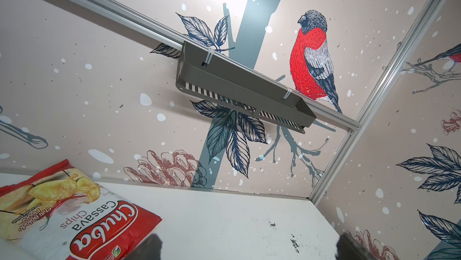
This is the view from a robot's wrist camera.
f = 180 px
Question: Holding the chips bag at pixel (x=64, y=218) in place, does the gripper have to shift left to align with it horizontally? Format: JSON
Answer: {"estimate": true}

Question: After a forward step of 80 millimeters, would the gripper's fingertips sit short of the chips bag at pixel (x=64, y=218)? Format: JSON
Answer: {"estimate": true}

